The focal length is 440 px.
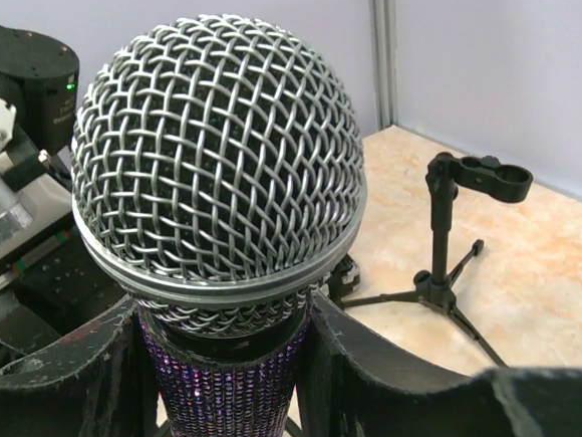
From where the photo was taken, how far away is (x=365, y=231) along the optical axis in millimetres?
640

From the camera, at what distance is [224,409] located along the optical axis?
0.11 meters

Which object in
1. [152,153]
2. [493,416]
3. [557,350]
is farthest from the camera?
[557,350]

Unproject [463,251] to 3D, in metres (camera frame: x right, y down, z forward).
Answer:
(0.215, 0.042, 0.574)

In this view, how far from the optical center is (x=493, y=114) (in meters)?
0.72

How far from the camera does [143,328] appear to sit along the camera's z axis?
3.68 inches

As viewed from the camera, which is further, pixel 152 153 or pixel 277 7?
pixel 277 7

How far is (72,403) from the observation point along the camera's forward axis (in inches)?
2.28

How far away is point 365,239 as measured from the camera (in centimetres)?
62.3

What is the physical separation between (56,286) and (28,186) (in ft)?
0.19

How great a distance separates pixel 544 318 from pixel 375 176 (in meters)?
0.35

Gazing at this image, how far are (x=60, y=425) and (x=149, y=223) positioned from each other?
1.20 inches

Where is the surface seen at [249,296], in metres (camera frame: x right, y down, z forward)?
(-0.007, 0.013, 0.072)

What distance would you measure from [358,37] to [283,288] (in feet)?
2.79

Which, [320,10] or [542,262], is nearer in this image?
[542,262]

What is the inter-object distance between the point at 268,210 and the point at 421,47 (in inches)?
32.16

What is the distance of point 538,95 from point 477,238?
9.03 inches

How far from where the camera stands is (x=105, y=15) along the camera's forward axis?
61.1 cm

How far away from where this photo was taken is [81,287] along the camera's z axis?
0.21 meters

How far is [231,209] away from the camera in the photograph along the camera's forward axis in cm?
6.7

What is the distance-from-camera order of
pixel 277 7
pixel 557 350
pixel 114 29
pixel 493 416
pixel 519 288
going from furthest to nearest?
pixel 277 7 → pixel 114 29 → pixel 519 288 → pixel 557 350 → pixel 493 416

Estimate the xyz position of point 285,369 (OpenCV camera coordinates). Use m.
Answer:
(-0.002, 0.037, 0.106)

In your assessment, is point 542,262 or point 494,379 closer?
point 494,379
